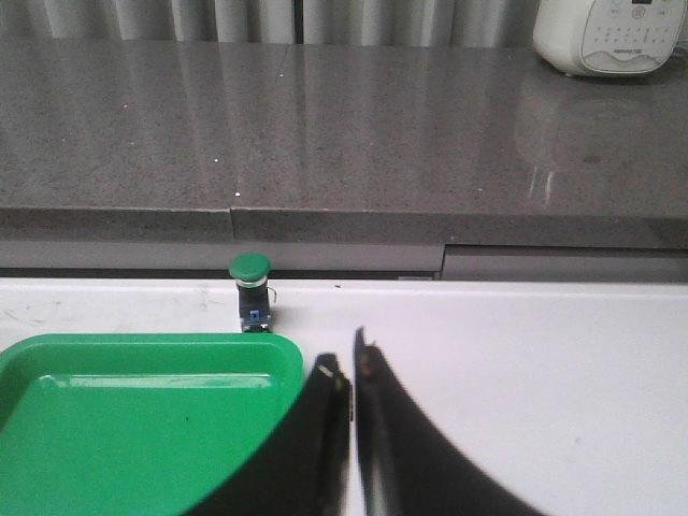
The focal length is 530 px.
**Question:** In a straight line, how far is the green button seen at (x=252, y=288) from the fingertips, in centimeters? No need to be exact. Just the number.
**Answer:** 38

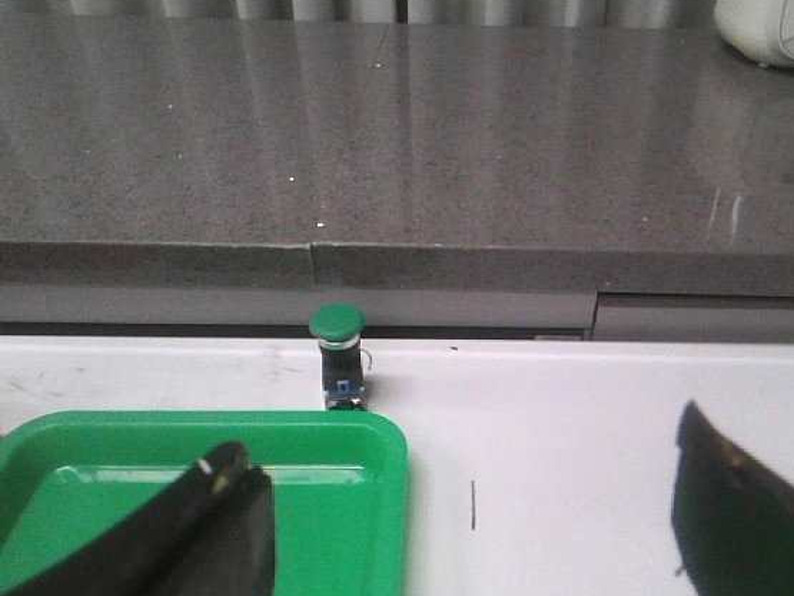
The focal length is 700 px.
**Question:** In a straight line, how far is the green tray seen at (x=344, y=539) from the fingertips, in centimeters? No need to be exact. Just the number.
**Answer:** 34

